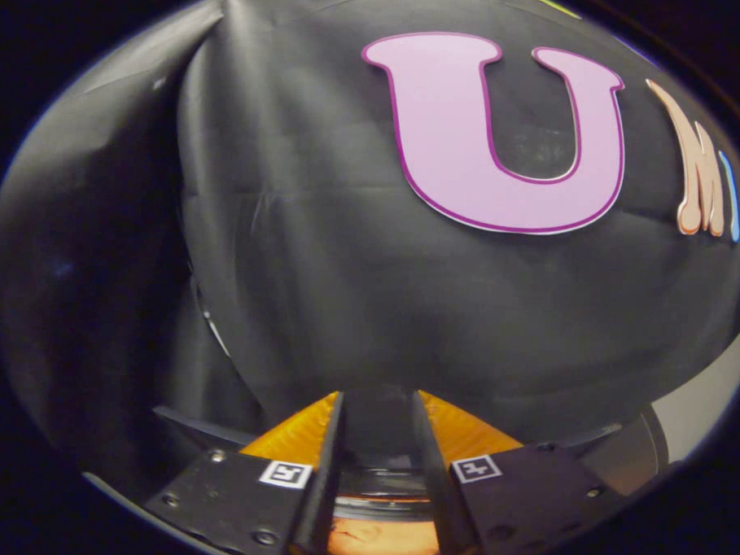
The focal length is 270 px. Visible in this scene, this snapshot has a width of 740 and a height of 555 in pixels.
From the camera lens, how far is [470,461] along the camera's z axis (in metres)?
0.06

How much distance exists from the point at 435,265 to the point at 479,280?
0.06 metres

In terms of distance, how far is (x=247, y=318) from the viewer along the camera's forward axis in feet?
0.98

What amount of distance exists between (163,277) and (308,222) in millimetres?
191

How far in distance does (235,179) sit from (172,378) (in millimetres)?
281

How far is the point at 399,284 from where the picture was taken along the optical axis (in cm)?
31.6

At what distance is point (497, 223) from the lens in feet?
0.87

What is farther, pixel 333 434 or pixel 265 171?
pixel 265 171

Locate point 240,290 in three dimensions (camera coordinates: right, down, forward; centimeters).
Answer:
(-15.1, 1.5, 28.6)

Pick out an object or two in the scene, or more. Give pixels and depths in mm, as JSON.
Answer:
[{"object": "black cloth wall", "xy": [358, 294], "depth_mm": 326}]

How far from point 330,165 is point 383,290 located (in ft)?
0.58

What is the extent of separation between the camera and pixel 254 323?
1.002 ft

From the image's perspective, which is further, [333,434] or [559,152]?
[559,152]

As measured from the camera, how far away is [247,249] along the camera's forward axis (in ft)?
0.91

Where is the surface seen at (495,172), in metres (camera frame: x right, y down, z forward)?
(0.130, -0.129, 0.238)

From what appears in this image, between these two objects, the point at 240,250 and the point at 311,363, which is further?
the point at 311,363

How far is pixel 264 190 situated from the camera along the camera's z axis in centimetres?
26.9

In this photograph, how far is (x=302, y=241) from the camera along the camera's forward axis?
0.995 ft
